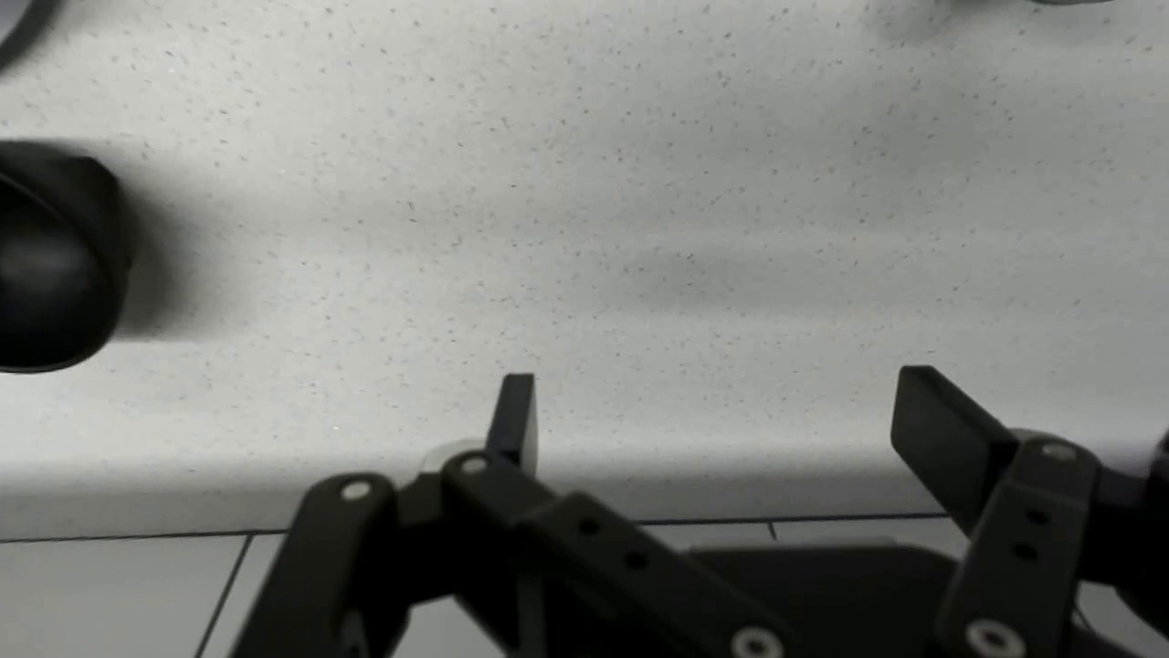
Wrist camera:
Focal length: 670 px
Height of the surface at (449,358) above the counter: 0.0 cm
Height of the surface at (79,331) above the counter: 4.9 cm
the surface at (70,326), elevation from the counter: 4.5 cm
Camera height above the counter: 33.7 cm
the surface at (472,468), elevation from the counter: 25.9 cm
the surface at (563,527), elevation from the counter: 28.0 cm
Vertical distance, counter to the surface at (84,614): 6.0 cm
